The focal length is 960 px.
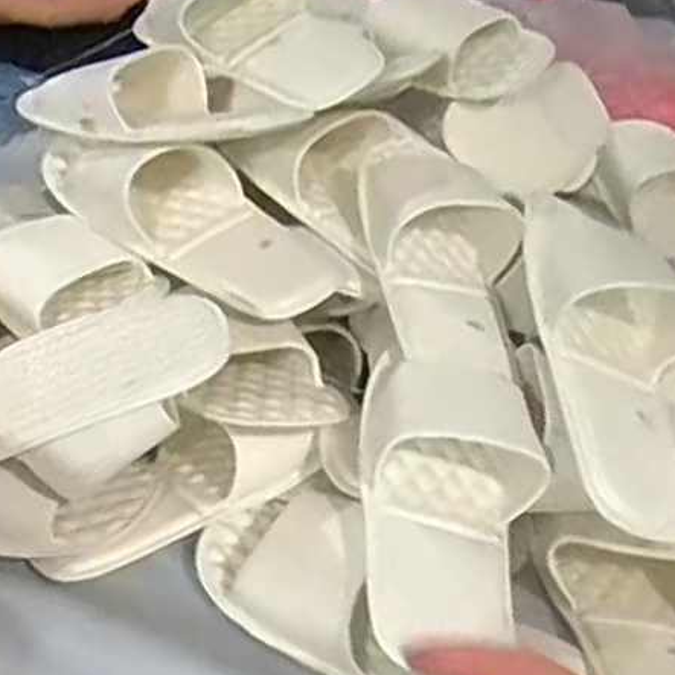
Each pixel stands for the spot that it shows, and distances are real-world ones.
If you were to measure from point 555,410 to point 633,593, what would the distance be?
0.116 meters

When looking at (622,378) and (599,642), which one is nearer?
(599,642)

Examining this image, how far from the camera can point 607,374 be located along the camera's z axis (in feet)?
1.955

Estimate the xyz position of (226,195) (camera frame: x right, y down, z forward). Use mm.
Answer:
(-78, -100, 677)

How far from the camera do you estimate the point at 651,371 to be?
63.2cm

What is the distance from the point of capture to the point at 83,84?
62.7 cm

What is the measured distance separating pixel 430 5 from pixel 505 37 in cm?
7.3

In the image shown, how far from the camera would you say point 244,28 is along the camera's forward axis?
72.7 cm

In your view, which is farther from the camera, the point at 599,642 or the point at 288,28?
the point at 288,28

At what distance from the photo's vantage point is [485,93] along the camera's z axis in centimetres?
76.3

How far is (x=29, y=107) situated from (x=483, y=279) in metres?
0.342

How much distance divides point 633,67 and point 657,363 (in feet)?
1.620

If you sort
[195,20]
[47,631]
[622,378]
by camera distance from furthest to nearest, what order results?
1. [195,20]
2. [622,378]
3. [47,631]

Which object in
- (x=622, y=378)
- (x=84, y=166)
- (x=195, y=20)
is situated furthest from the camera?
(x=195, y=20)

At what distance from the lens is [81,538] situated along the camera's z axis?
1.756ft

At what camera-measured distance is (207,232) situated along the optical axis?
64.9 centimetres

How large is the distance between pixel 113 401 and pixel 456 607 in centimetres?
20.7

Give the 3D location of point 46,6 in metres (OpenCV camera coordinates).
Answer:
(-0.360, -0.409, 1.193)

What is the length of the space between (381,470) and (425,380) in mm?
69

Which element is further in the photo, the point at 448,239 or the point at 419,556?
the point at 448,239

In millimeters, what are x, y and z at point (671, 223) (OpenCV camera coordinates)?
(303, -104, 889)

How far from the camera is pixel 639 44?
1.042m

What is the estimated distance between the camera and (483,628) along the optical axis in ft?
1.602
